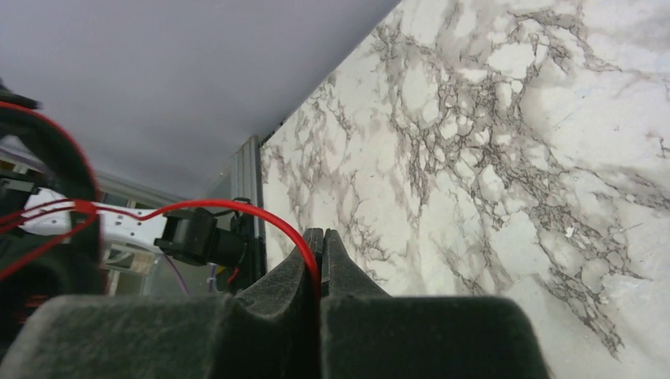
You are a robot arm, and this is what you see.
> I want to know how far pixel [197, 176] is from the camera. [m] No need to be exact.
Pixel [197, 176] lies at roughly 0.87 meters from the camera.
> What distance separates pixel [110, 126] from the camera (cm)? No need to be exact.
The camera sees pixel [110, 126] at a depth of 72 centimeters.
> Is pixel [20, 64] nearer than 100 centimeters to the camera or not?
yes
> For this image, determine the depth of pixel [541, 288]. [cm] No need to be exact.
From where the picture was taken, pixel [541, 288] is about 28 centimeters away.
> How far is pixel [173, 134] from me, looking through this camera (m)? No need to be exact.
The distance from the camera to pixel [173, 134] is 0.76 meters.
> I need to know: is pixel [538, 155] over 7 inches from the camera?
yes
